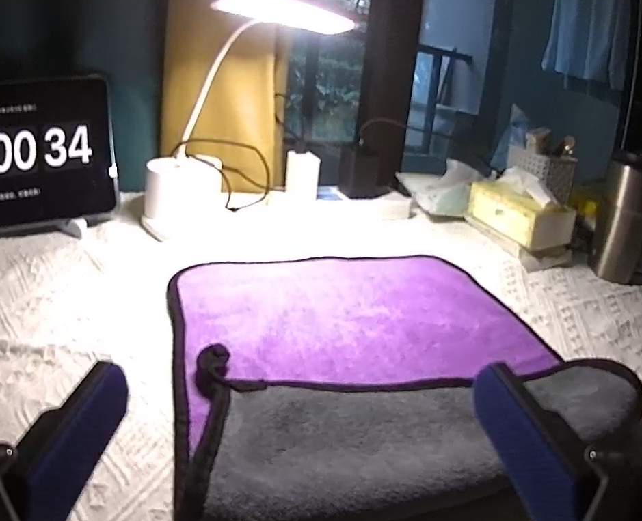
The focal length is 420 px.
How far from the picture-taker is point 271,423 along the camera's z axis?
0.697ft

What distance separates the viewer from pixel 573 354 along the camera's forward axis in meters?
0.315

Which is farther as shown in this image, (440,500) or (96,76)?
(96,76)

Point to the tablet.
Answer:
(18, 163)

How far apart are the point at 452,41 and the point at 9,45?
2551 millimetres

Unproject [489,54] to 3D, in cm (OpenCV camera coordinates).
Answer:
(97.0, -115.4, 204.1)

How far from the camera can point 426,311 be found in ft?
1.157

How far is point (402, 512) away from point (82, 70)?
1.755ft

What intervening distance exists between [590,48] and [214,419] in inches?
79.85

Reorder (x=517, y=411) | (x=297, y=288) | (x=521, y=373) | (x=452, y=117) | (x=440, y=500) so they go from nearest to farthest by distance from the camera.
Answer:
1. (x=517, y=411)
2. (x=440, y=500)
3. (x=521, y=373)
4. (x=297, y=288)
5. (x=452, y=117)

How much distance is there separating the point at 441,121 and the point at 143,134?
2197 millimetres

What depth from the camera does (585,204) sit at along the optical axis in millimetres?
640

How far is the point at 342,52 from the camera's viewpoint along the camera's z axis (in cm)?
70.7

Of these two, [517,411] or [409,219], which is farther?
[409,219]

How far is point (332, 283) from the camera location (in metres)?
0.381

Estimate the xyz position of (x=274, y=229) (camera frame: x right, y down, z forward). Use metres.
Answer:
(-0.054, -0.036, 0.483)

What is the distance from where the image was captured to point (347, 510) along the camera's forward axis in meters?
0.162

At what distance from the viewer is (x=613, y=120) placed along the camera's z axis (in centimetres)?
150.8
